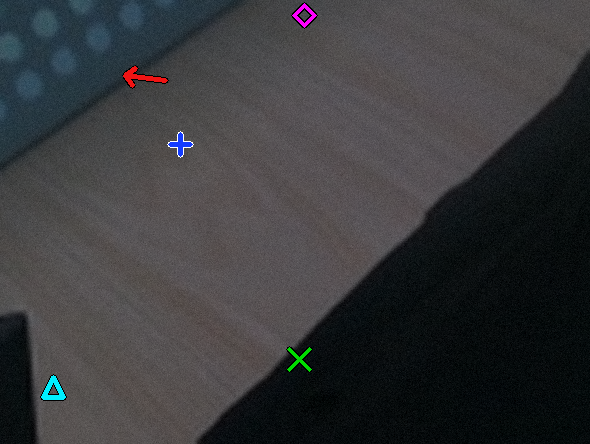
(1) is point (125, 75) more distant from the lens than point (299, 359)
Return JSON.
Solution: {"answer": true}
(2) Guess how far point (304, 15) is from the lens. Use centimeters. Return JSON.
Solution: {"answer_cm": 38.3}
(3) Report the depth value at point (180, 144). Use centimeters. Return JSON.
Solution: {"answer_cm": 34.5}
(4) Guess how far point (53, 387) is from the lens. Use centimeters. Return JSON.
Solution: {"answer_cm": 28.0}
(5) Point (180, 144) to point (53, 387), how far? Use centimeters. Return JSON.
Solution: {"answer_cm": 10.1}
